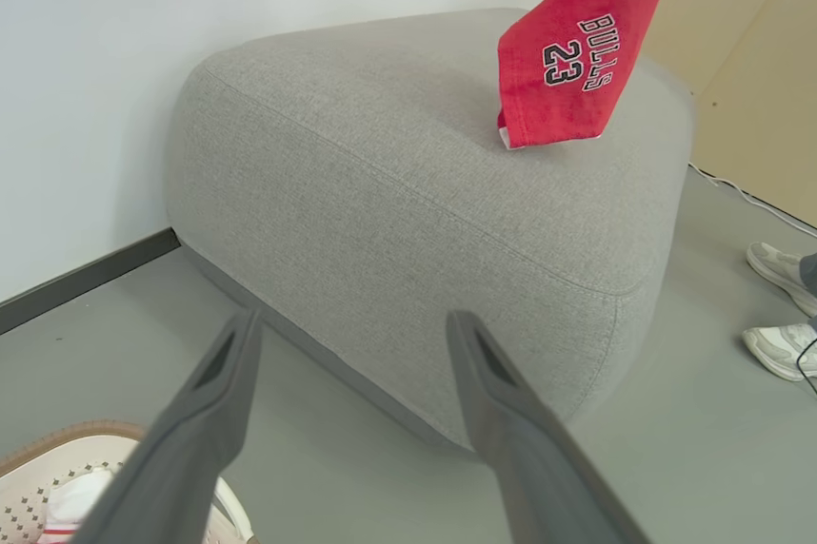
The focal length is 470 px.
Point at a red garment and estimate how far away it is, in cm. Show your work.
Location: (569, 47)
Edge pixels: (529, 13), (637, 53)
Size in the image = sqrt((637 - 529)**2 + (53 - 13)**2) = 115 px
True size ~ 9.8 cm
Distance = focal length * true size / size in the image = 470 * 9.8 / 115 = 40.1 cm
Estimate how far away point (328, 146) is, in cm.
44.2
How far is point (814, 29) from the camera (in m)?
1.294
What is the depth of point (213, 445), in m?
0.079
